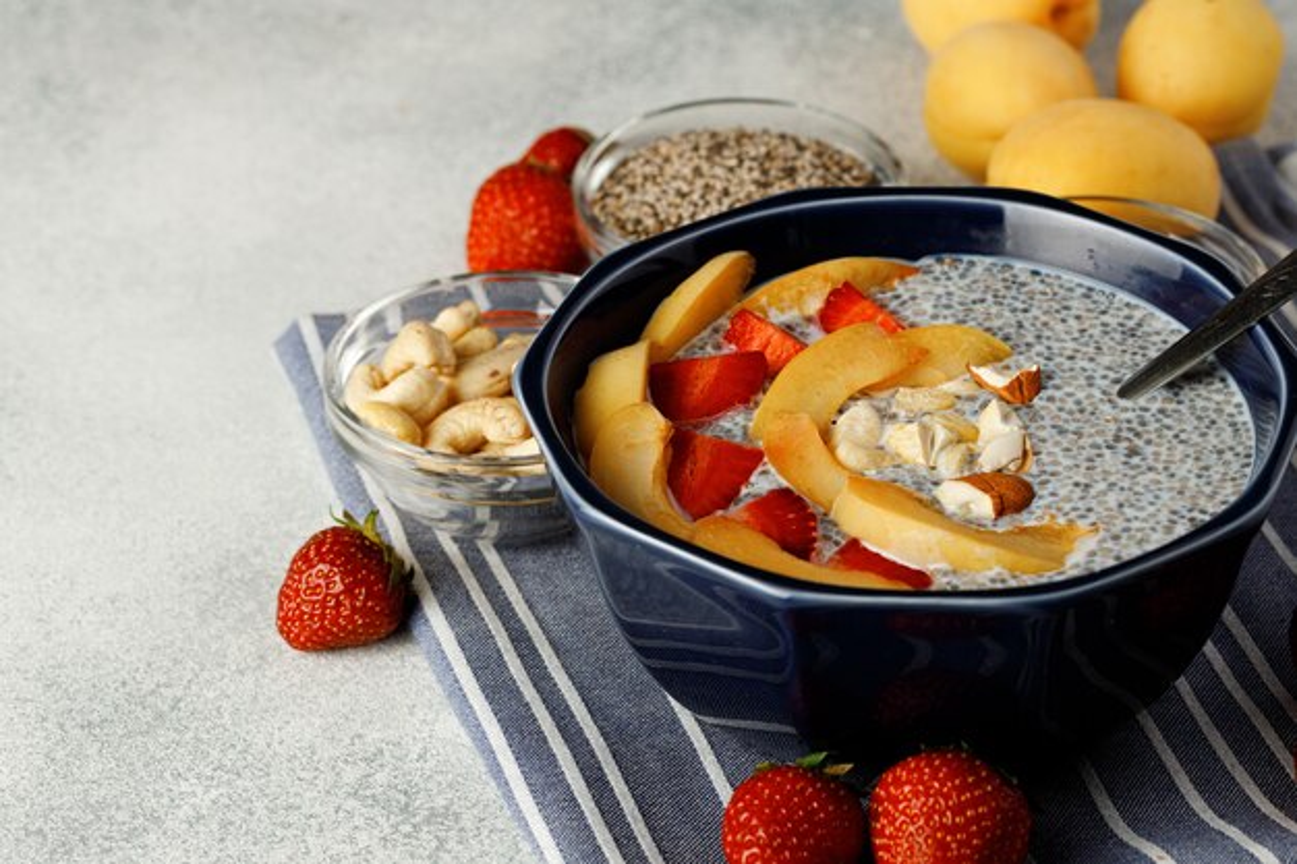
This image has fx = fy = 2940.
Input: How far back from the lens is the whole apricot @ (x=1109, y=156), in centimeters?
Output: 76.0
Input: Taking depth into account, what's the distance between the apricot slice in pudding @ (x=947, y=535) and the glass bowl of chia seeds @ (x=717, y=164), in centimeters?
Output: 25.2
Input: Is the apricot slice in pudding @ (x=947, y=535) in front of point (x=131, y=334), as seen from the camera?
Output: yes
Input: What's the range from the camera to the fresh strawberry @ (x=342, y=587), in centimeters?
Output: 66.5
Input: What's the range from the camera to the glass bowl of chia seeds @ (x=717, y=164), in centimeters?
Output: 81.8
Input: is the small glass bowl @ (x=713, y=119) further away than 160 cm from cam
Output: no
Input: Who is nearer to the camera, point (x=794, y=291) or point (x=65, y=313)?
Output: point (x=794, y=291)
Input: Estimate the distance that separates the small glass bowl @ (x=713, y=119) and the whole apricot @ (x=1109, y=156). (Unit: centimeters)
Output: 13.2
